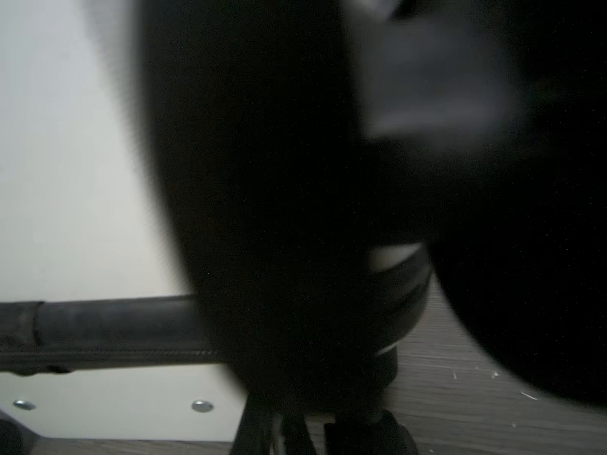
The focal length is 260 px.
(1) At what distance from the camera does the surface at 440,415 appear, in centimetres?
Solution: I'd say 17.4cm.
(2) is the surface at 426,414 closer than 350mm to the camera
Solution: Yep.
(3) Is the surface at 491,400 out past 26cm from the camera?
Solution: Nope.
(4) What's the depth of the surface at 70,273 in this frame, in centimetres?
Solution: About 7.2cm from the camera.
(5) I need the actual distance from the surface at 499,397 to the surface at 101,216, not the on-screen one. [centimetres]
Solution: Just about 24.1cm.
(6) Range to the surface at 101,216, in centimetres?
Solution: Roughly 6.2cm from the viewpoint.
